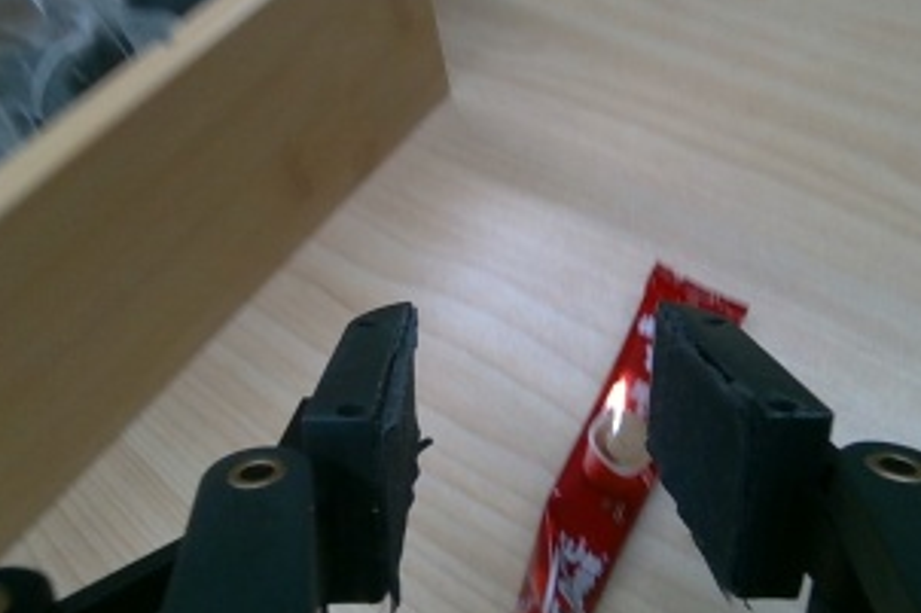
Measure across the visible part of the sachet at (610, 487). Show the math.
Physical size ≈ 2.1 cm
Edges: (564, 466), (644, 504)
Size in the image = √((644 - 564)² + (504 - 466)²) = 89 px
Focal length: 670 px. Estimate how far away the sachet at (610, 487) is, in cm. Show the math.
Depth = focal length · physical size / size in the image = 670 · 2.1 / 89 = 15.8 cm
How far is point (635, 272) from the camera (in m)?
0.19
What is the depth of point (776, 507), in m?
0.07
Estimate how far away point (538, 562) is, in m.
0.14
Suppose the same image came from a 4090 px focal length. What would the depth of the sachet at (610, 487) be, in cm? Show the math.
Depth = focal length · physical size / size in the image = 4090 · 2.1 / 89 = 96.5 cm
